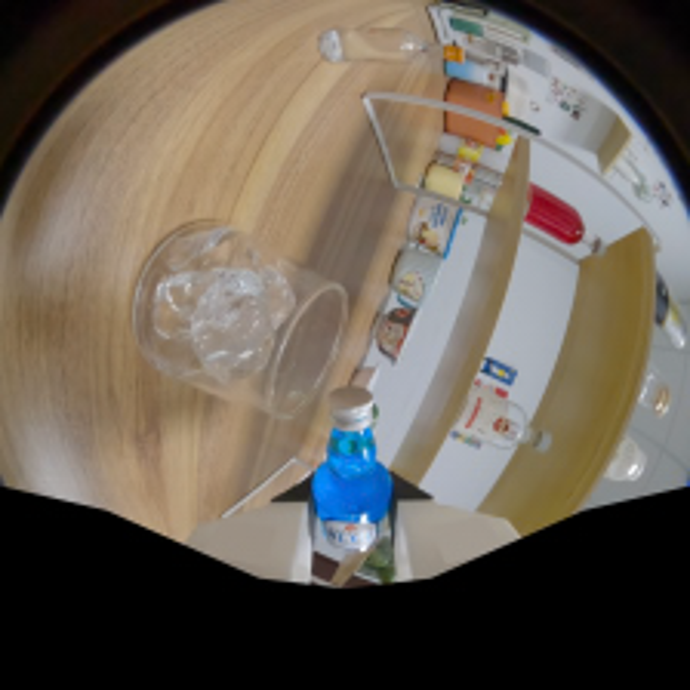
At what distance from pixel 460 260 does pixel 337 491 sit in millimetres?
2056

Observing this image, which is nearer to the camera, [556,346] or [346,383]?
[346,383]

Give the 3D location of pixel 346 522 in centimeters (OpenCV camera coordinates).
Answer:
(0.1, 7.7, 10.0)

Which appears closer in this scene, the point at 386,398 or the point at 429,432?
the point at 429,432

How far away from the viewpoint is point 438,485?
77.21 inches

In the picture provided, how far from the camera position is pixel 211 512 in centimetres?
22.2

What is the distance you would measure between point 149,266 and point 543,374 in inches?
89.99

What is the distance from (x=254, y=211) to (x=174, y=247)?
0.067 m

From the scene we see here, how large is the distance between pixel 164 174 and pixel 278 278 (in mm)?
76

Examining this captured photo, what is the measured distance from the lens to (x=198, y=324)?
0.089 m

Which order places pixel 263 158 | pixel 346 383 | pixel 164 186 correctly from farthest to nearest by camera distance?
pixel 346 383, pixel 263 158, pixel 164 186

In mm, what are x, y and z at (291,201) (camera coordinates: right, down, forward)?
(-39, -104, 171)

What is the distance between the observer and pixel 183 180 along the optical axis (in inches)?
3.46

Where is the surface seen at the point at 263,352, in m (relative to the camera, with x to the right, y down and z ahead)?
(-0.028, 0.002, 0.089)

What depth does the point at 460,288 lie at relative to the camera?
1839mm

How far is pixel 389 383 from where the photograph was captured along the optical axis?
6.705ft

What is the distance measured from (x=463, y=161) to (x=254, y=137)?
0.623 meters

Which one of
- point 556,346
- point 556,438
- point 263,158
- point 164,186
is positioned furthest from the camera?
point 556,346

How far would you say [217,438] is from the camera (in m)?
0.200

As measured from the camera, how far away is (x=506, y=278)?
14.7 cm

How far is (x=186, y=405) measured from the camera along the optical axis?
0.152 m

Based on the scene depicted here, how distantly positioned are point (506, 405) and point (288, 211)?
8.53 inches

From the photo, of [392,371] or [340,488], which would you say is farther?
[392,371]
